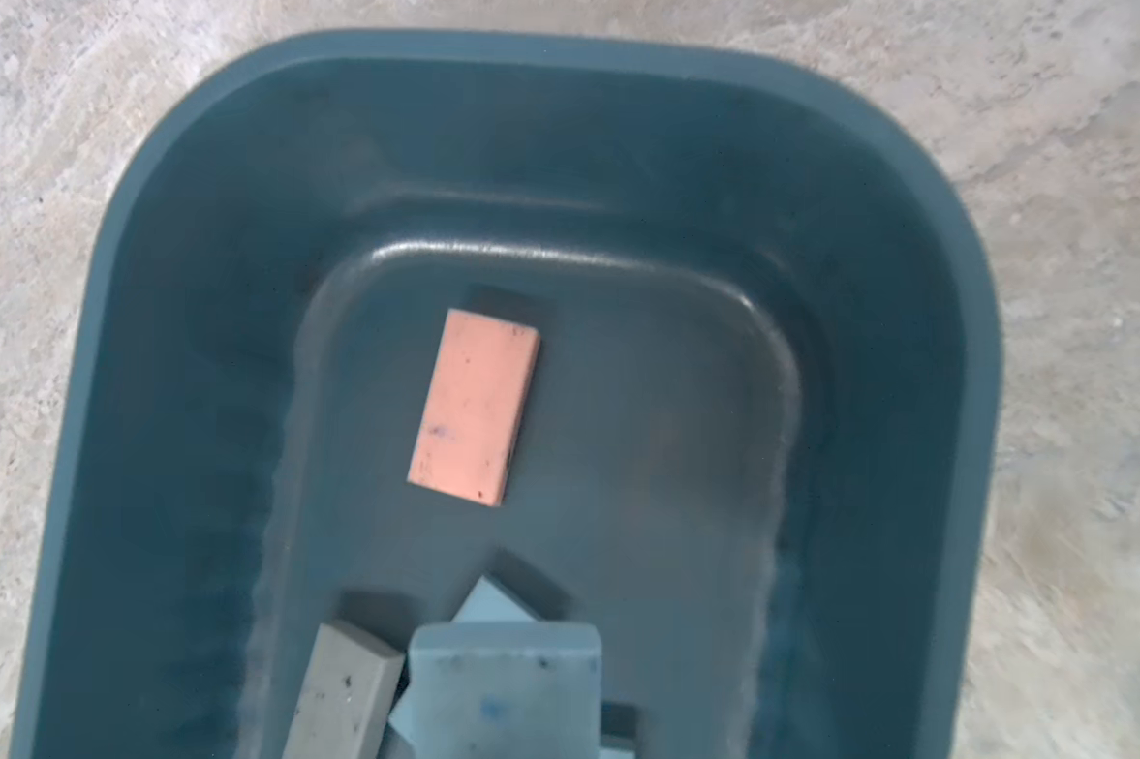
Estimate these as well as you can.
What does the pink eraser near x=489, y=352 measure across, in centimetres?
2.4 cm or so.
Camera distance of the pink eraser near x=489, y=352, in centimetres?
That's 16.9 cm.
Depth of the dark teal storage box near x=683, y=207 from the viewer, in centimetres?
Roughly 14.7 cm.
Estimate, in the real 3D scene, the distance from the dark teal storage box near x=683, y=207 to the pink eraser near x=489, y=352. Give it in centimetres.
Around 5.7 cm.
